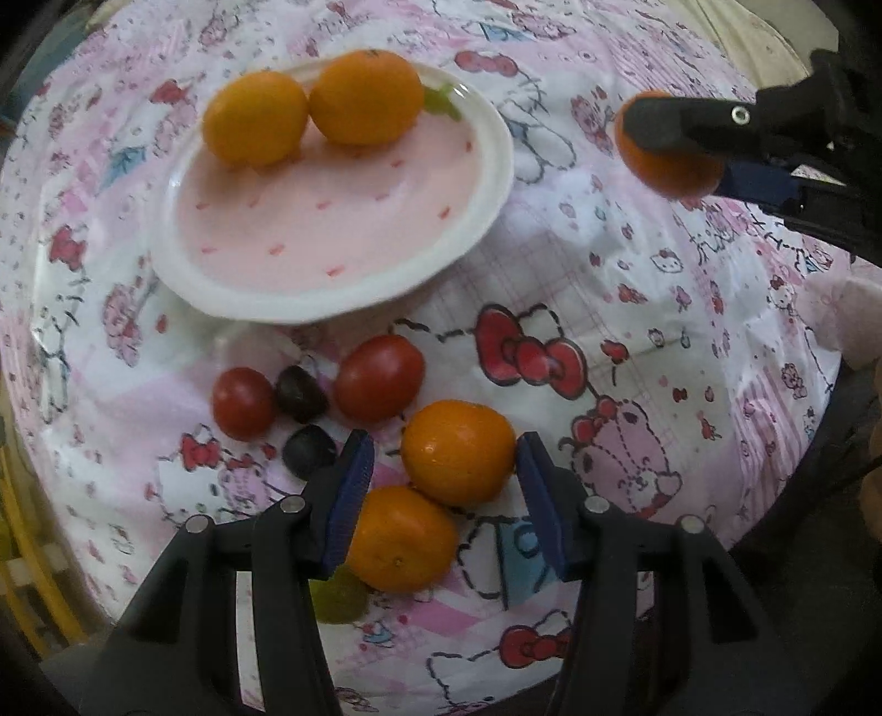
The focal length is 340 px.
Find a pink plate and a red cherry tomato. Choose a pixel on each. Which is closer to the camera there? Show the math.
Pink plate: pixel (338, 229), depth ≈ 15.4 cm
Red cherry tomato: pixel (381, 376), depth ≈ 12.5 cm
Depths: 12.5 < 15.4
Answer: red cherry tomato
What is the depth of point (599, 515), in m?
0.068
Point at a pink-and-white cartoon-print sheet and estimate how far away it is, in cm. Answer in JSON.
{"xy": [632, 326], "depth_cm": 14.5}
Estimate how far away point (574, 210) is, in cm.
15.9
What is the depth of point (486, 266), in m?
0.154
